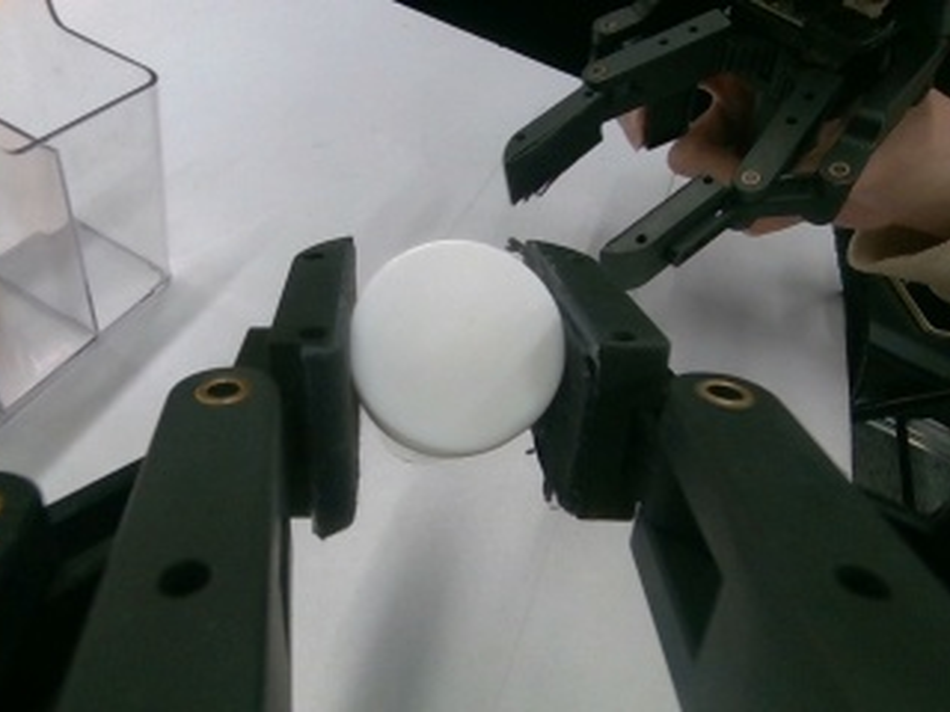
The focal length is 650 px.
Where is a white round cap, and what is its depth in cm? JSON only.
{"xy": [458, 339], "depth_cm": 9.5}
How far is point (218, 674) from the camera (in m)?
0.045
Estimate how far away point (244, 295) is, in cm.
26.2
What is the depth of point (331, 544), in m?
0.203
